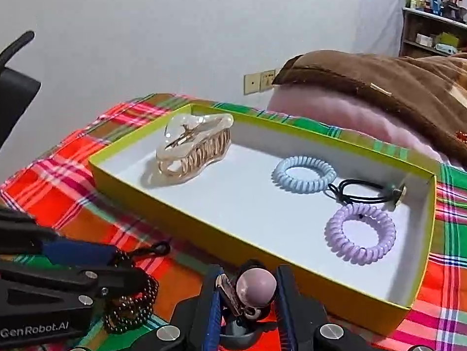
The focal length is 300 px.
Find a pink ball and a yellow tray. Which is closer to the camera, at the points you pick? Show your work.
Pink ball: at (254, 289), depth ≈ 10.5 cm
Yellow tray: at (230, 211), depth ≈ 24.1 cm
Depths: 10.5 < 24.1
Closer to the camera: pink ball
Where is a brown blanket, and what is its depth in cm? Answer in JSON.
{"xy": [421, 91], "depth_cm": 48.1}
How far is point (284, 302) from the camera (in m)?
0.095
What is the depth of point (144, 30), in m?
0.840
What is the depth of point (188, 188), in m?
0.265
